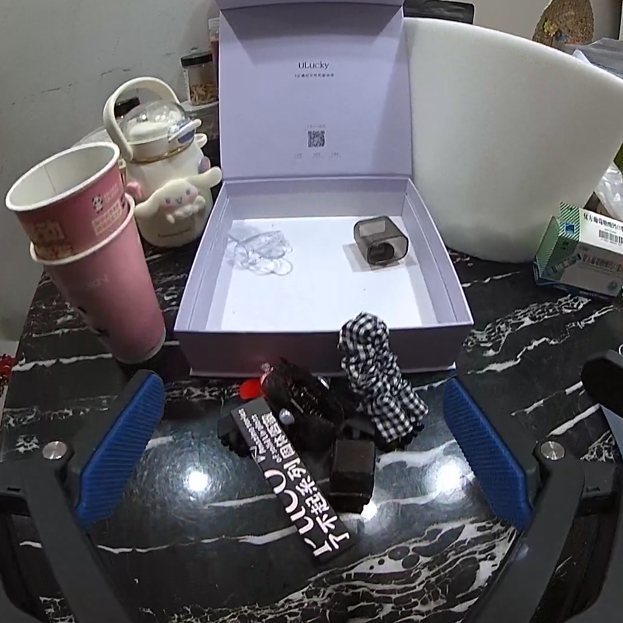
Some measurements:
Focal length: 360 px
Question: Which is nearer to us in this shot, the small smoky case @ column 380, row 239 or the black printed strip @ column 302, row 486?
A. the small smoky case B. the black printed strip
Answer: B

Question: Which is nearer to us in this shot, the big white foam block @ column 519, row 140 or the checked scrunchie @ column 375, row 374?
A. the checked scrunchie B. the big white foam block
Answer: A

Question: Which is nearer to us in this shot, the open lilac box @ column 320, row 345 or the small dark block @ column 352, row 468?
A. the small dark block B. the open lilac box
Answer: A

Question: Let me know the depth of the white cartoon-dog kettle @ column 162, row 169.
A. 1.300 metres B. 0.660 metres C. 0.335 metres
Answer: C

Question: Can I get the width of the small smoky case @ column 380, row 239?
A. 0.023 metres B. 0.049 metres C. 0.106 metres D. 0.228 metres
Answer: B

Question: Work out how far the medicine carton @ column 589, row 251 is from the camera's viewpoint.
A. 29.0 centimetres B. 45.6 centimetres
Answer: A

